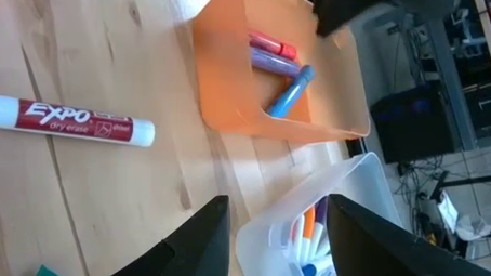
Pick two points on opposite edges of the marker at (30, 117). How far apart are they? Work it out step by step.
Real span ~ 1.6 cm
Edge pixels: (29, 131), (33, 101)
Span in pixels = sqrt((33 - 29)**2 + (131 - 101)**2) = 30 px
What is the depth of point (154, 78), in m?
0.268
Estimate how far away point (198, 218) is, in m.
0.090
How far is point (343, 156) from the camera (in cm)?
45.8
